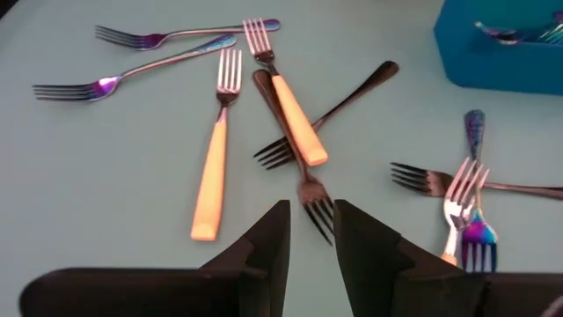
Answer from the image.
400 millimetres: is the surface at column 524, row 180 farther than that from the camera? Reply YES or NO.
NO
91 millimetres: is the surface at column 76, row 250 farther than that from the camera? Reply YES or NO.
YES
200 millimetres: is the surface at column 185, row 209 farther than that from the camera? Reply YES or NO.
YES
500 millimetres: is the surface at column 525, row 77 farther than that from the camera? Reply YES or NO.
NO
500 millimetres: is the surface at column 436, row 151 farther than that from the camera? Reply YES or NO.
NO
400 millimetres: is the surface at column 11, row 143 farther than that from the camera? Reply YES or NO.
NO
